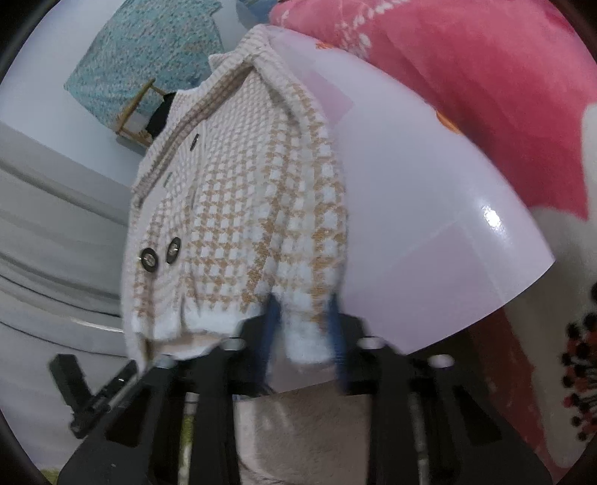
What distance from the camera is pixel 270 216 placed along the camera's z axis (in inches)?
6.03

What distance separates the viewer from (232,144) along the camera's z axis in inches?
8.88

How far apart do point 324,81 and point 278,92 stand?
1.90 inches

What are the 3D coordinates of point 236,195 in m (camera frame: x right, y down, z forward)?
(-0.055, -0.042, 0.195)

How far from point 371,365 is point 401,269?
0.05m

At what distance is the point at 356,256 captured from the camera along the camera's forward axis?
118 mm

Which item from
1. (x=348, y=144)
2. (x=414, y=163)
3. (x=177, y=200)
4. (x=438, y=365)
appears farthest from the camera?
(x=177, y=200)

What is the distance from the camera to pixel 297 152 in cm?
16.5

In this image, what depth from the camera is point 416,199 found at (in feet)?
0.34

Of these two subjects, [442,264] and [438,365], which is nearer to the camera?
[438,365]

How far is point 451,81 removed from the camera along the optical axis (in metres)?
0.10

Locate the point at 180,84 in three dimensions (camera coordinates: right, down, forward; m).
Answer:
(-0.940, -1.241, 1.309)

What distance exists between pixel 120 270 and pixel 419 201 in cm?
163.8

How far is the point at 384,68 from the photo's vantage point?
0.529ft

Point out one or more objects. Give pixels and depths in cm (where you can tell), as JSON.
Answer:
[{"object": "cardigan", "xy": [243, 207], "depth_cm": 18.4}, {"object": "pink blanket", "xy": [467, 73]}]

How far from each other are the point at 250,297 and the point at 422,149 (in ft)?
0.46

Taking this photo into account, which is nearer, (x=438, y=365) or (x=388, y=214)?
(x=438, y=365)

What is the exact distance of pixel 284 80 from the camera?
0.19 meters
